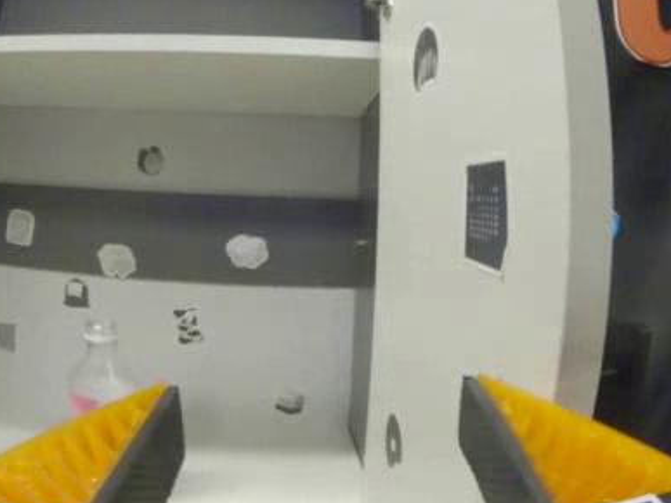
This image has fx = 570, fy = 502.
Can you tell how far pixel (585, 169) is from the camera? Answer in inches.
5.6 inches.
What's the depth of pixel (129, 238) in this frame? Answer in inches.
26.4 inches.
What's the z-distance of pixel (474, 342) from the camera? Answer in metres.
0.216 metres.
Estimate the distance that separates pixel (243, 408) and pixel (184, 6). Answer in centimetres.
59.4 centimetres.
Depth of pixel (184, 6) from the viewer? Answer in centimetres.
60.0 centimetres.
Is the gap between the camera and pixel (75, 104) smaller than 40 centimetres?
No.
